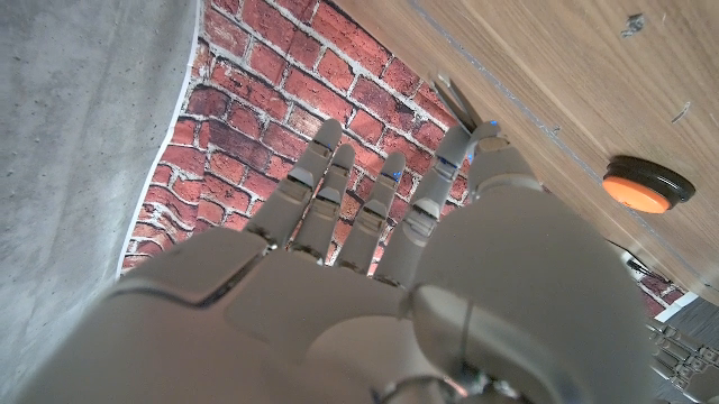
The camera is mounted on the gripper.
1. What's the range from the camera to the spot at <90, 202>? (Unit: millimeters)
523 mm.
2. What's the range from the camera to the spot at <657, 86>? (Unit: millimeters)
209 mm.
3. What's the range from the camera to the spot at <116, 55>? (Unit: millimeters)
413 mm.
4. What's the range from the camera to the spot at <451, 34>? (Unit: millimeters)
343 mm.
